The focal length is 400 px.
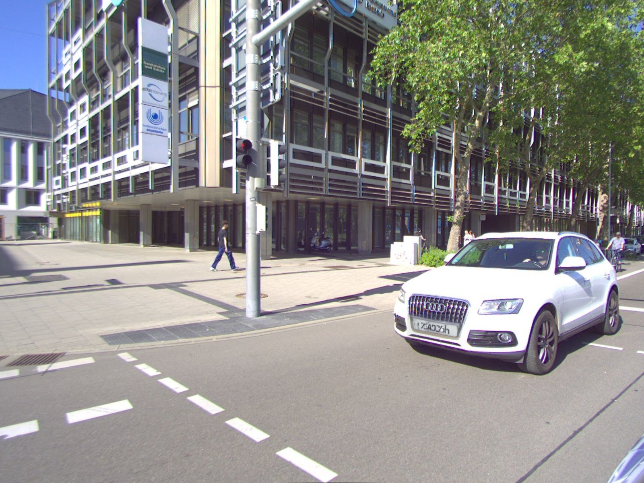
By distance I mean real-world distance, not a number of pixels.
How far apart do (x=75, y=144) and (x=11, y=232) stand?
3637cm

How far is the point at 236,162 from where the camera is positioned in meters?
7.31

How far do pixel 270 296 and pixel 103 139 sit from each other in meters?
22.8

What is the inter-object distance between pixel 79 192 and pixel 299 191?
16660 millimetres

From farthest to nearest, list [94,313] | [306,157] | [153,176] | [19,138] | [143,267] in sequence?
1. [19,138]
2. [306,157]
3. [153,176]
4. [143,267]
5. [94,313]

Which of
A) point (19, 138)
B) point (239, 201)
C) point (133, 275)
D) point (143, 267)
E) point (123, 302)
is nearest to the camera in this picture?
point (123, 302)

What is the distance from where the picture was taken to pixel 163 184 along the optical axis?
1953 centimetres

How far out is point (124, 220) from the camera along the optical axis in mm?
36167

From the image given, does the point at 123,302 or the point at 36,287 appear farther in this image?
the point at 36,287

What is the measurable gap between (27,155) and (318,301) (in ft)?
200

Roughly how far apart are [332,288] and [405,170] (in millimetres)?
16582

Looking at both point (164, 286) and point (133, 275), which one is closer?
point (164, 286)

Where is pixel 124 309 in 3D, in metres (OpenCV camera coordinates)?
(-3.86, 1.29, 8.00)

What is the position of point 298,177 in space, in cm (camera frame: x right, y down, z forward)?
(-104, -278, 1808)

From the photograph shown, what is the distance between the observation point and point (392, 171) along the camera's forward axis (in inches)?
904

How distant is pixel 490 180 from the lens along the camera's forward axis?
32.0 m

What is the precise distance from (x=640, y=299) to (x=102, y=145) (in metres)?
25.5

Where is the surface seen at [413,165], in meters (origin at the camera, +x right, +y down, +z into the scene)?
(5.68, -4.53, 24.42)

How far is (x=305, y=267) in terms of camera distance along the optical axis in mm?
15821

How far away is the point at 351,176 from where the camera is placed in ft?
67.4

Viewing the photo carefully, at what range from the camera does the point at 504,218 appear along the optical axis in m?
39.8

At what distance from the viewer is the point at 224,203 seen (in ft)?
94.3

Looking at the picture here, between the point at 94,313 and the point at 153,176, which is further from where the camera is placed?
the point at 153,176
